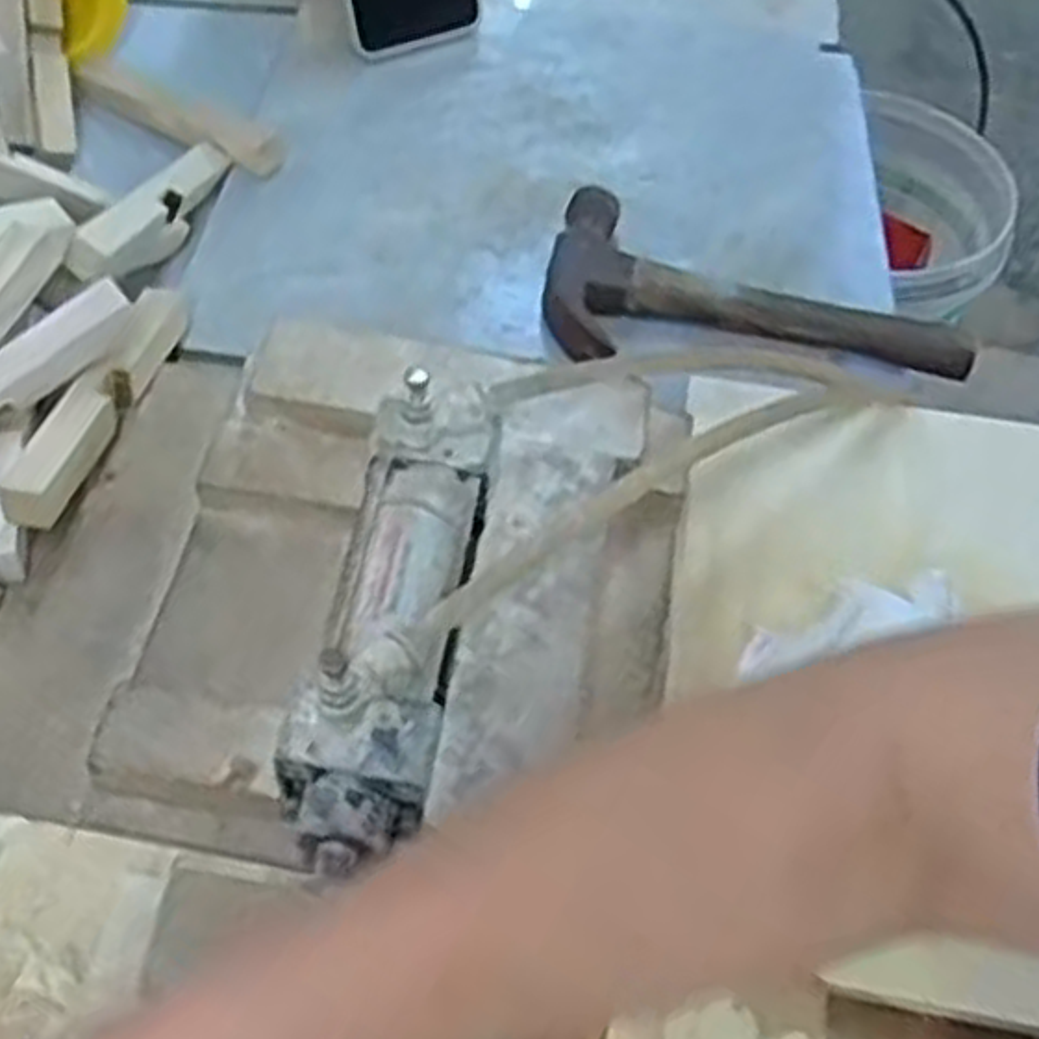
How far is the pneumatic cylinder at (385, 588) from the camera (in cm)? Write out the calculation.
Edge pixels: (433, 380), (328, 878)
True size ≈ 16.2 cm
Size in the image = √((433 - 328)² + (878 - 380)²) = 509 px
Focal length ≈ 1280 px
Distance from the camera = focal length × true size / size in the image = 1280 × 16.2 / 509 = 40.7 cm
